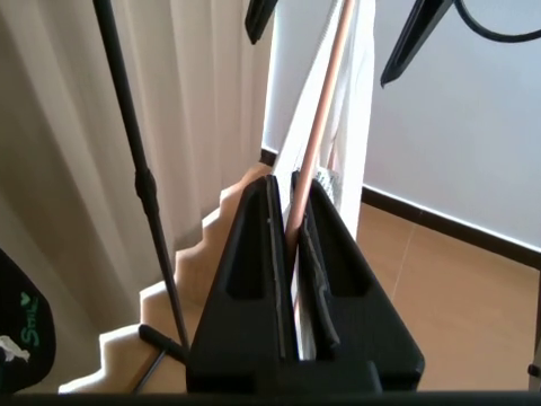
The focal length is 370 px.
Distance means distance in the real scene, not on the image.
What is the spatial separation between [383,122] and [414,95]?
15.4cm

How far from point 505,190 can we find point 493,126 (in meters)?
0.27

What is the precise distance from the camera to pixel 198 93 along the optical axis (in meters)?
1.01

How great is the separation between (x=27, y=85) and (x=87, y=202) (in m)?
0.32

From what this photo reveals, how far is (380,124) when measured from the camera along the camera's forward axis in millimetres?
1401

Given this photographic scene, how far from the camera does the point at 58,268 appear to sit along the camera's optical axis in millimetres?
865

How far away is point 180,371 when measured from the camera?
45.34 inches

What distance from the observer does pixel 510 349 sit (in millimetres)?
1274

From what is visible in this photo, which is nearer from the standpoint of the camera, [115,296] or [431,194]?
[115,296]

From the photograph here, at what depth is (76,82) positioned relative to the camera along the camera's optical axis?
679 millimetres

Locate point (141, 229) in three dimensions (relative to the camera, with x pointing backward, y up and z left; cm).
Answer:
(-108.2, -7.9, 38.8)

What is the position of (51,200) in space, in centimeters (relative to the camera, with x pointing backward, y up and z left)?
(-75.6, 0.6, 46.7)

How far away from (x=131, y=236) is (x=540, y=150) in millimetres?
1304

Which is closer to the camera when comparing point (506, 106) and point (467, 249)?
point (506, 106)

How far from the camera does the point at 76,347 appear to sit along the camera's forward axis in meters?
1.06

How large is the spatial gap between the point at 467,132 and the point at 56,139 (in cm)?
123.3

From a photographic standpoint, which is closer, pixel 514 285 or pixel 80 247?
pixel 80 247

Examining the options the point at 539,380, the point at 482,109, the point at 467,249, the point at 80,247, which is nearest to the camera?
the point at 539,380

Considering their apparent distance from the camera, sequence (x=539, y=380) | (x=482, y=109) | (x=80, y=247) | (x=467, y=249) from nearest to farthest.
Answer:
(x=539, y=380) < (x=80, y=247) < (x=482, y=109) < (x=467, y=249)

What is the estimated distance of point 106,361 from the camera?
3.850ft

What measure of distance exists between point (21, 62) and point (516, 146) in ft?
4.49

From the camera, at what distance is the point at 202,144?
115.9 centimetres

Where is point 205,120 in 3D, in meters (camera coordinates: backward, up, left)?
(-1.113, 0.255, 0.199)
